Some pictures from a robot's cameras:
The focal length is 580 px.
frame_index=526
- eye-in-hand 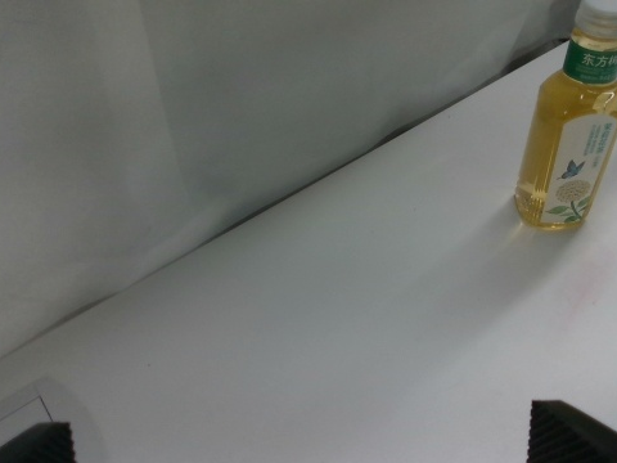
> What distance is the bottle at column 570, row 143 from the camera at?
Depth: 17.7 inches.
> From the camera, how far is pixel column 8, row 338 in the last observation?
18.2 inches.
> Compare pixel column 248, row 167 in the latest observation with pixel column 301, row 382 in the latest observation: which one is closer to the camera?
Pixel column 301, row 382 in the latest observation.
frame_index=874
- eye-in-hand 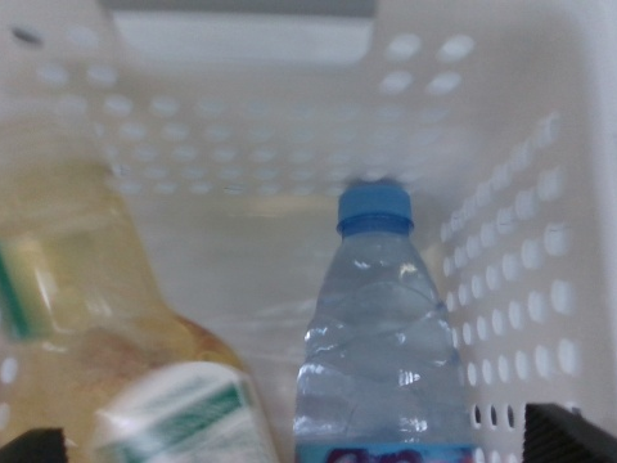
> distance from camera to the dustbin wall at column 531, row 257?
I'd estimate 7.5 inches.
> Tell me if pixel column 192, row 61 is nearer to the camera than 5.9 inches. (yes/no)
No.
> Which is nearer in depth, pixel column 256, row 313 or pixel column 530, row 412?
That would be pixel column 530, row 412.
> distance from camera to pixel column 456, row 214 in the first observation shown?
Maybe 19.9 inches.
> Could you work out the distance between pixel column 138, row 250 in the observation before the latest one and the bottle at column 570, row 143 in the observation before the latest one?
Approximately 14.1 inches.
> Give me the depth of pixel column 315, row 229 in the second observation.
Pixel column 315, row 229 in the second observation sits about 10.5 inches away.
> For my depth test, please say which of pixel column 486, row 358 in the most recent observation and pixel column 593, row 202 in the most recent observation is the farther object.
pixel column 486, row 358 in the most recent observation
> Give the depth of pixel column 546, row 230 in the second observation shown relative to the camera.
7.2 inches from the camera.
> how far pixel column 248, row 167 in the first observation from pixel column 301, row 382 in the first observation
It comes to 7.7 inches.
